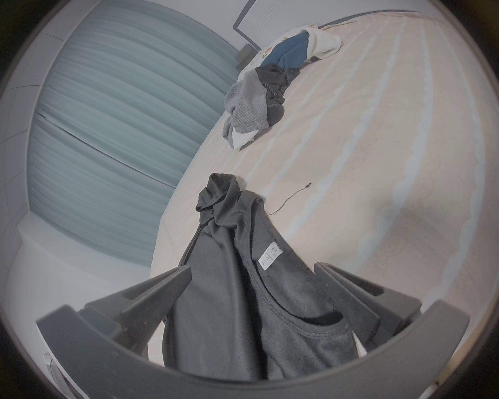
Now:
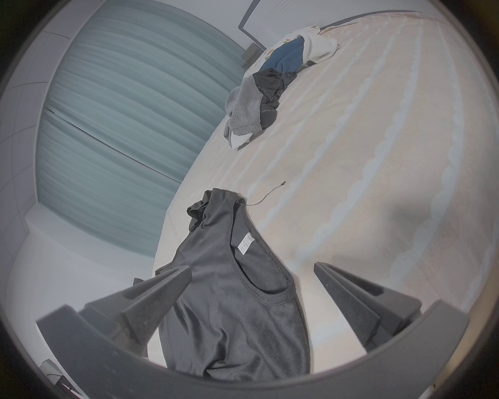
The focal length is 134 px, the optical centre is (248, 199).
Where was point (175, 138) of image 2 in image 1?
[168, 142]
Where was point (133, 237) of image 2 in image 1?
[128, 247]
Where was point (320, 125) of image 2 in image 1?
[342, 119]
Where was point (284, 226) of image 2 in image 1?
[317, 237]
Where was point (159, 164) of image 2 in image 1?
[152, 169]
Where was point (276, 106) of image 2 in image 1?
[282, 102]
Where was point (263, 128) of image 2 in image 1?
[270, 124]
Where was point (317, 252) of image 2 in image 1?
[365, 268]
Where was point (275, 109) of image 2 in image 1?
[281, 105]
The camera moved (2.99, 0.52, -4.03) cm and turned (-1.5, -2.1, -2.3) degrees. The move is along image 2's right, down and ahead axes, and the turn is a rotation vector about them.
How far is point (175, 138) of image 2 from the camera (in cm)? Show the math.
Match in image 1: (168, 142)
Lens distortion: too large to triangulate
Depth ≈ 127.1 cm
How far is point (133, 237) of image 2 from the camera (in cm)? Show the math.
Match in image 1: (128, 247)
Lens distortion: too large to triangulate
Depth ≈ 170.8 cm
